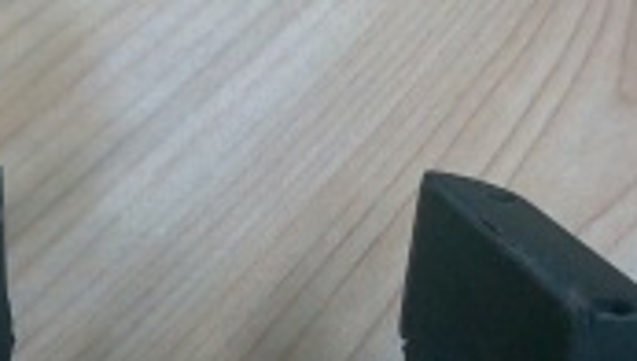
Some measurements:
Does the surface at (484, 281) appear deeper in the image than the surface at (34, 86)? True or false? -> false
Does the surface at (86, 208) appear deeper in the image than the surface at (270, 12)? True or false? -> false
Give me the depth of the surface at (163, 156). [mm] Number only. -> 136
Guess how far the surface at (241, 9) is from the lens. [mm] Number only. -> 153
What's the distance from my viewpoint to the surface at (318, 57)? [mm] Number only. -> 151
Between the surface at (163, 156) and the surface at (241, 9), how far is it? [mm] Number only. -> 35
